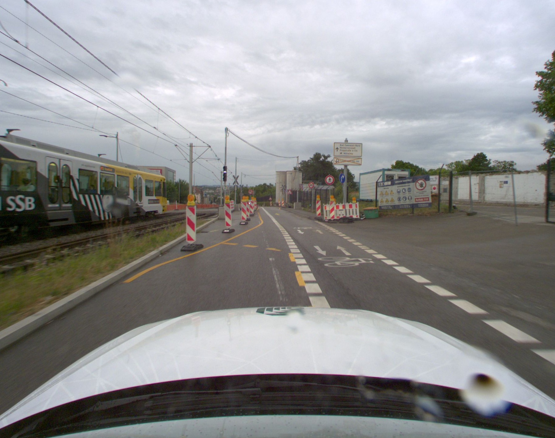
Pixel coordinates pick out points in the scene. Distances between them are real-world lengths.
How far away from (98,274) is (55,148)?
9689 mm

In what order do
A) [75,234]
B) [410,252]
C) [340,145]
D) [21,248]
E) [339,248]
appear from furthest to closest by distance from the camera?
[340,145] > [75,234] > [21,248] > [339,248] > [410,252]

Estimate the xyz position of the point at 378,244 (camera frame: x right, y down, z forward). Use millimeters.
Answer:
(3118, 746, 9108)

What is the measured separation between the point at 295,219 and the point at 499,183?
61.7 ft

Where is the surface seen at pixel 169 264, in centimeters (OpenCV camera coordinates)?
(-249, 101, 689)

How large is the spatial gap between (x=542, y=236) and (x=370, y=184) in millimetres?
20080

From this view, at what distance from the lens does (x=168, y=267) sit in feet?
21.4

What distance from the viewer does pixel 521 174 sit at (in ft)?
75.2

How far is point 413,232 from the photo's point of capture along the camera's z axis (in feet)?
37.1

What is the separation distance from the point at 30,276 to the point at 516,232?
12.4 metres

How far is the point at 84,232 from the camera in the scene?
14216 mm

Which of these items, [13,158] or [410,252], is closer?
[410,252]

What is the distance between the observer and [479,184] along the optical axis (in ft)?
89.8

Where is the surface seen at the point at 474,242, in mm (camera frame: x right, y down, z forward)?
(5676, 653, 8510)

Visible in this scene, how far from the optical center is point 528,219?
1058cm

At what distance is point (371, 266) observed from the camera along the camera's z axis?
6389 millimetres

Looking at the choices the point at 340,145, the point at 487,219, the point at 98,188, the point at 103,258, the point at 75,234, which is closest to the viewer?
the point at 103,258

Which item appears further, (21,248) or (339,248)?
(21,248)

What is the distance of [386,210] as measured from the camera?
17.9 metres

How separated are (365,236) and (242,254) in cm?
520

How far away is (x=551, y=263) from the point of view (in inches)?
240

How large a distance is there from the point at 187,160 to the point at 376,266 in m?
28.0

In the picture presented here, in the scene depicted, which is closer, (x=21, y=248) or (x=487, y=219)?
(x=21, y=248)
